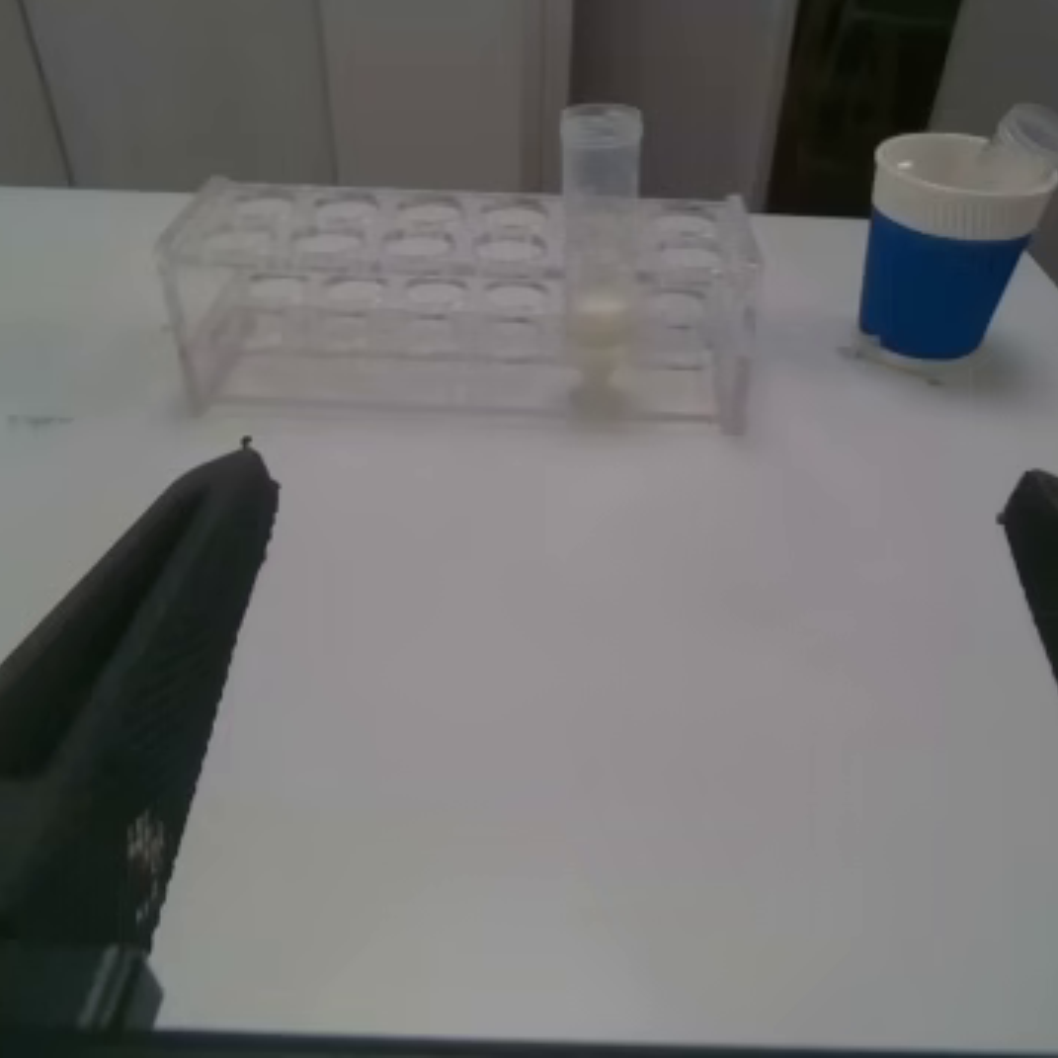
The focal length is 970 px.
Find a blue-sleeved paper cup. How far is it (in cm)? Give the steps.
Pixel: (952, 226)
Endpoints: (878, 352), (981, 138)
Size in the image = sqrt((981 - 878)^2 + (352 - 138)^2) = 237 px
True size ≈ 10.6 cm
Depth = focal length * true size / size in the image = 970 * 10.6 / 237 = 43.4 cm
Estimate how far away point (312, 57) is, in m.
1.273
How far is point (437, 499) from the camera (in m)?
0.372
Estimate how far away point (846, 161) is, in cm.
278.5
